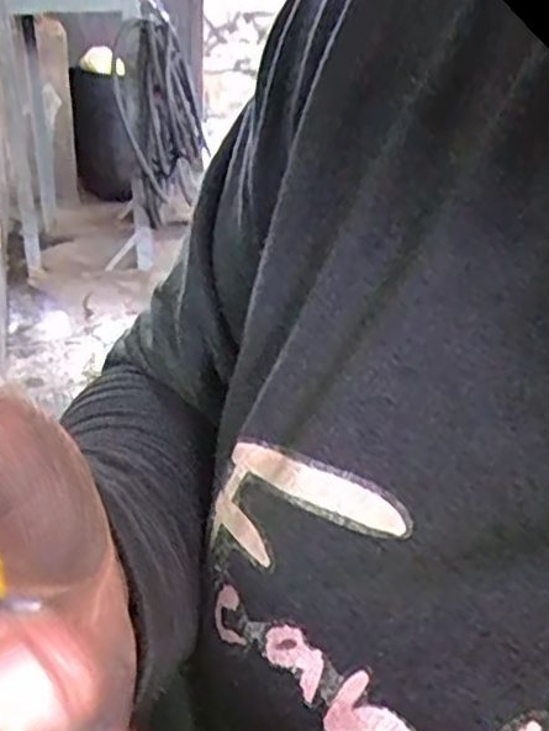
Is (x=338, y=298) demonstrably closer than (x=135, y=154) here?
Yes

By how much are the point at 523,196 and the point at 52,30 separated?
225.0cm

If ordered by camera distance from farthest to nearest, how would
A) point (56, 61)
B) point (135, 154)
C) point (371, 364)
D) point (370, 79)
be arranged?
point (56, 61) > point (135, 154) > point (370, 79) > point (371, 364)

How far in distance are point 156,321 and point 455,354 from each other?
168 mm

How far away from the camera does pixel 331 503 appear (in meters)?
0.190

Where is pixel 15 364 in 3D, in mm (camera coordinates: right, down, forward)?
(-518, -3, 1565)

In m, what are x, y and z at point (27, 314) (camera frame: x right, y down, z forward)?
(-0.562, -0.115, 1.799)

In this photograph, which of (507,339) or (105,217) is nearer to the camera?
(507,339)

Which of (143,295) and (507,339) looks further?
(143,295)

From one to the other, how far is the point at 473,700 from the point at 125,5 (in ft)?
6.027

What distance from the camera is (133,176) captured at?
1820mm

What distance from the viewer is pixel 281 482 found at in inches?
7.89

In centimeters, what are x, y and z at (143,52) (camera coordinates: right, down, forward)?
(-28.0, -65.6, 175.2)

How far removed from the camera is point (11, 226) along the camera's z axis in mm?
2123

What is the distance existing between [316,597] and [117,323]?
163.4 centimetres

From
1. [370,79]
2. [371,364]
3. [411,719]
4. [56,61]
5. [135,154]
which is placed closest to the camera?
[411,719]

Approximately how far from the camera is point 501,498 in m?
0.168

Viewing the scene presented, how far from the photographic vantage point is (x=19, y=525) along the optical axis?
13.0 cm

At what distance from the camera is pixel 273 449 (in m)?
0.212

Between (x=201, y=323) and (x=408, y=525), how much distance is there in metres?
0.136

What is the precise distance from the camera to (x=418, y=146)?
199mm

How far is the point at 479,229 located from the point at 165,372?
15.8 centimetres

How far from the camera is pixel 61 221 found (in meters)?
2.307
